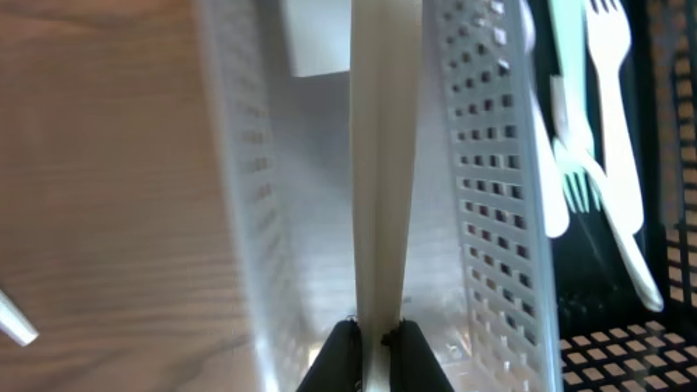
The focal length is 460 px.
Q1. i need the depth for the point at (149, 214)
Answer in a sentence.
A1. From where the picture was taken, the point at (149, 214) is about 26.4 cm away.

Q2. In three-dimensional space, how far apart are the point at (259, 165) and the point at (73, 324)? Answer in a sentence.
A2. The real-world distance between the point at (259, 165) and the point at (73, 324) is approximately 14.0 cm.

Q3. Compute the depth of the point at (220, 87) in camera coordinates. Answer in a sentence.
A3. The range from the camera to the point at (220, 87) is 25.9 cm.

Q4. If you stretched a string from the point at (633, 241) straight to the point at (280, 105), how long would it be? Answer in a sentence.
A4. The distance from the point at (633, 241) to the point at (280, 105) is 22.9 cm.

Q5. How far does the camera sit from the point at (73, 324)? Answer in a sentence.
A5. In camera coordinates, the point at (73, 324) has a depth of 26.8 cm.

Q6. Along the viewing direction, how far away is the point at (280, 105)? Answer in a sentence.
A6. The depth of the point at (280, 105) is 26.3 cm.

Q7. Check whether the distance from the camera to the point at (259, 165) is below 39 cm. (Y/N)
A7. Y

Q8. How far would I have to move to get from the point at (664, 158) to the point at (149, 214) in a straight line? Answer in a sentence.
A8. The Euclidean distance from the point at (664, 158) to the point at (149, 214) measures 30.3 cm.

